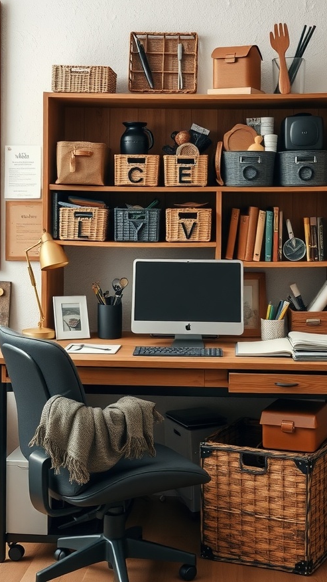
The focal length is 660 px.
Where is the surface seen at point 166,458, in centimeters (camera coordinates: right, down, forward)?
(1, 58, 230)

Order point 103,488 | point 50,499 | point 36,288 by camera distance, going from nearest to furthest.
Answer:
1. point 103,488
2. point 50,499
3. point 36,288

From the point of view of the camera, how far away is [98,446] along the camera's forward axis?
2088mm

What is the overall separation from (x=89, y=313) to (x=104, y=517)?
110 cm

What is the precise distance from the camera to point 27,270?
3210mm

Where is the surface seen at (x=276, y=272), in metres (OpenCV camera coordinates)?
(0.54, -0.09, 3.13)

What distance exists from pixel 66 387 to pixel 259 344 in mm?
968

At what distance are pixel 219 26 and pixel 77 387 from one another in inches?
73.2

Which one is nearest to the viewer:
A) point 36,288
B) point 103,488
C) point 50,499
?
point 103,488

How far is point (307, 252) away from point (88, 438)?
1.36 m

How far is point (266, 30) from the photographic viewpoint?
300 centimetres

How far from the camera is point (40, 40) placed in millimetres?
3097

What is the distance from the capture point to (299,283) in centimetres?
312

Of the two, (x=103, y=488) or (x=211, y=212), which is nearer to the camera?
(x=103, y=488)

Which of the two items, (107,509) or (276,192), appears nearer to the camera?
(107,509)

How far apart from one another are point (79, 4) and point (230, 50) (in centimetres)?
79

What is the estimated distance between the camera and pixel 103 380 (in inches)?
101

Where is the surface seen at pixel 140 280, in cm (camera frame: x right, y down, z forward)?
(-10, -5, 285)

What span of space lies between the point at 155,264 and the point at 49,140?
709 millimetres

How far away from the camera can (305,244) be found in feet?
9.53

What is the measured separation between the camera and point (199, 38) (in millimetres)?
3030

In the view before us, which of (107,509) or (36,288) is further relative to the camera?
(36,288)

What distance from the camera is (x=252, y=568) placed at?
254 cm
